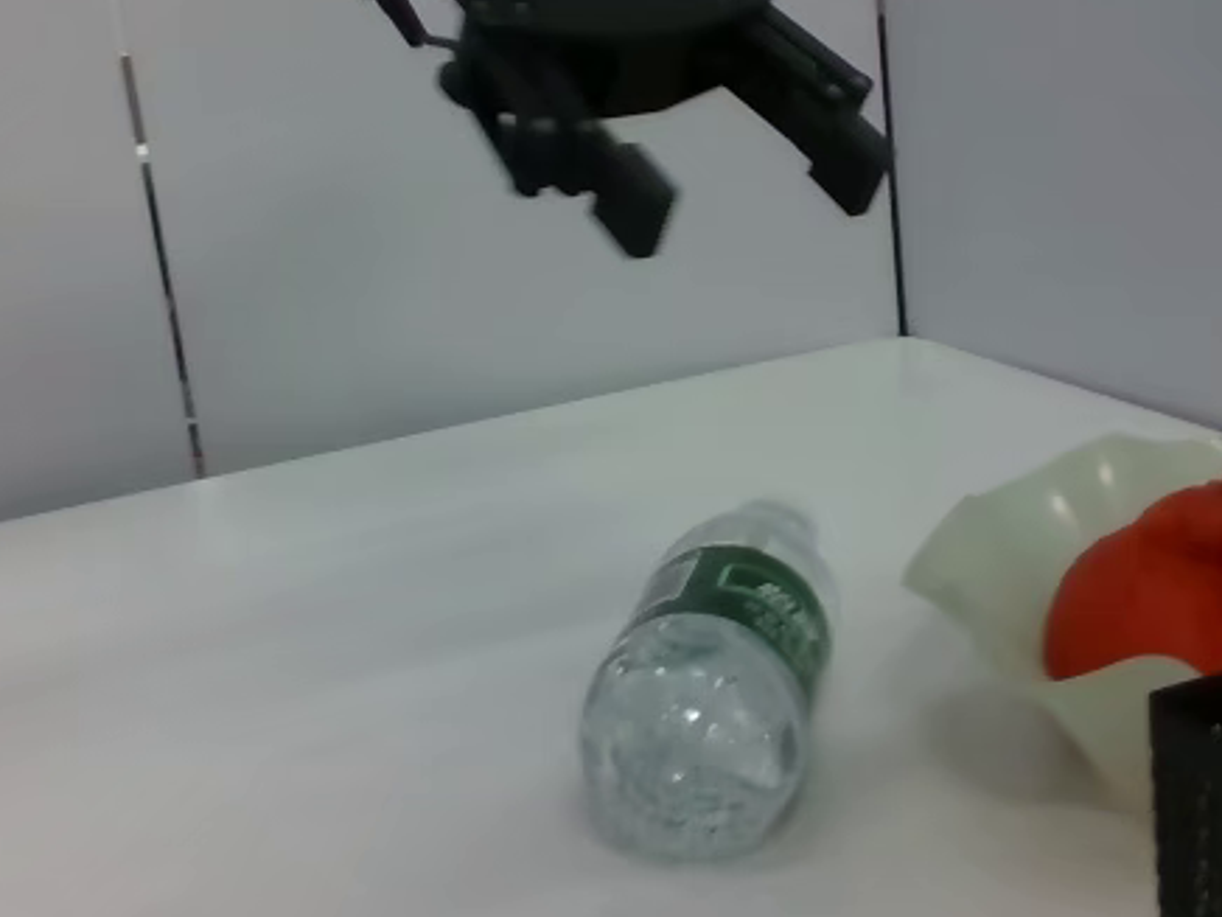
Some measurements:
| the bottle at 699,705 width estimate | 0.055 meters |
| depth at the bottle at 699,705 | 0.436 meters |
